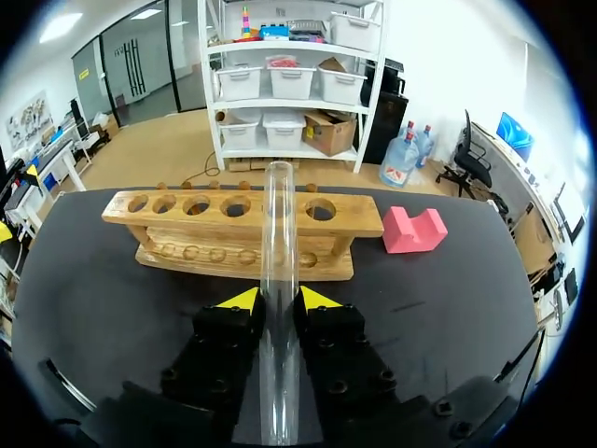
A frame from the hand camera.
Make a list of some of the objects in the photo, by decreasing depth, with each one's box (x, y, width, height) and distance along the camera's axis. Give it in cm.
- large plastic water bottle: [416, 125, 19, 43]; 146.8 cm
- white metal shelf: [222, 130, 135, 31]; 142.8 cm
- white plastic bin: [263, 110, 43, 40]; 128.4 cm
- white plastic bin: [219, 108, 42, 41]; 128.1 cm
- cardboard box: [302, 110, 54, 46]; 126.1 cm
- large plastic water bottle: [380, 131, 39, 57]; 125.0 cm
- white metal shelf: [213, 86, 156, 28]; 112.1 cm
- white plastic bin: [318, 67, 48, 38]; 102.8 cm
- white plastic bin: [269, 67, 46, 33]; 102.5 cm
- white plastic bin: [216, 67, 46, 34]; 102.4 cm
- wooden test tube rack: [102, 189, 280, 92]; 19.5 cm
- pink foam block: [382, 206, 66, 48]; 18.5 cm

